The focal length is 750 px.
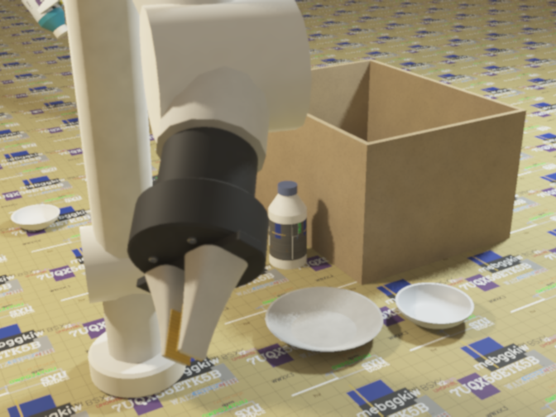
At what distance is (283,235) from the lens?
113.5 cm

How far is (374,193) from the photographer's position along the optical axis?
1.060 meters

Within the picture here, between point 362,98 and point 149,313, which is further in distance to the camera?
point 362,98

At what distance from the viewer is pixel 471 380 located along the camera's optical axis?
905 millimetres

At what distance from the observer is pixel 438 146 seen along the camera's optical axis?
1090 mm

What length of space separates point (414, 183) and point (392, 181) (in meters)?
0.043

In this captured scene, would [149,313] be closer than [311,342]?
Yes

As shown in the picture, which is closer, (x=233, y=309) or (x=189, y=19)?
(x=189, y=19)

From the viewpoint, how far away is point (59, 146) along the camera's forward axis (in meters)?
1.685

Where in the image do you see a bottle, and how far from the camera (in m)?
(288, 227), 1.128 m

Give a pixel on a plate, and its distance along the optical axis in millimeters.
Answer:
(323, 318), 1023 millimeters

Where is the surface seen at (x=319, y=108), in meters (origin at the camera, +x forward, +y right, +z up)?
(1.444, 0.081, 0.192)

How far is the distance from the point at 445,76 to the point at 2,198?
1329mm

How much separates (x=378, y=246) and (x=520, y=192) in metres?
0.452

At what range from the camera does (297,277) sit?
113.5cm

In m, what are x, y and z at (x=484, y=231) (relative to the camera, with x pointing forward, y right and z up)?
(1.208, 0.332, -0.037)

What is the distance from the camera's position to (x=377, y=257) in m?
1.109

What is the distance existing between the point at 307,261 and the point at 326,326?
189 mm

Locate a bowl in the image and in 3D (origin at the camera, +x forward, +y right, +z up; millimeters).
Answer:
(35,217), at (1330, -433, -16)

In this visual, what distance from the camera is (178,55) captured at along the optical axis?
447 mm
